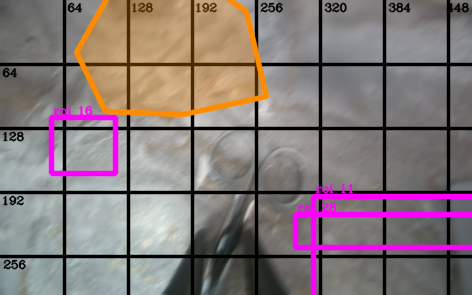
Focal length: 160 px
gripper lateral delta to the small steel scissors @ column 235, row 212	0.7 cm to the right
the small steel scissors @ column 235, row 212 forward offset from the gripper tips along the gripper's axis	0.9 cm
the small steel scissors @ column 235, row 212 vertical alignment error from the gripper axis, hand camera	1.0 cm up
